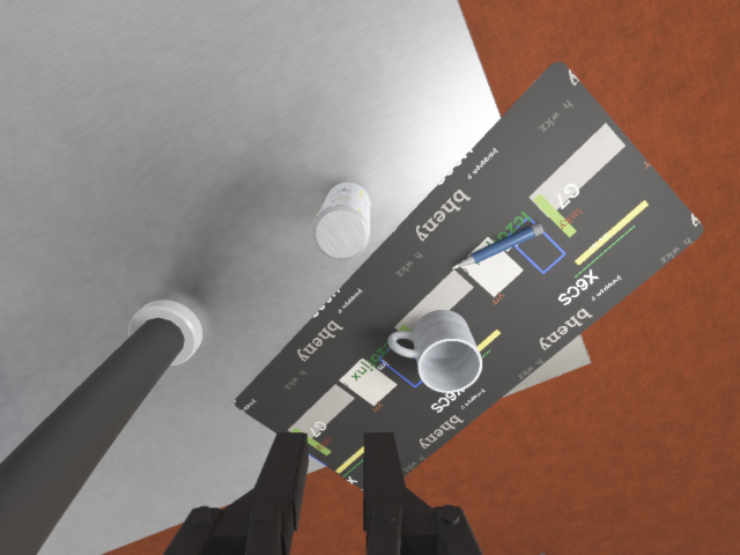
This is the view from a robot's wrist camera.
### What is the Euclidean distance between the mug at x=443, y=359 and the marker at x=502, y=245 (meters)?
0.177

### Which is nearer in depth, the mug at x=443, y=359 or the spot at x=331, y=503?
mug at x=443, y=359

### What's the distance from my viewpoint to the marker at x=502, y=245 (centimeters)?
51.1

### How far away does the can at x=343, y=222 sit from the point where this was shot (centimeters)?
38.0

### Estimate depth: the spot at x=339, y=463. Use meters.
0.659

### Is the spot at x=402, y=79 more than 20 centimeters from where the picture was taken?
Yep

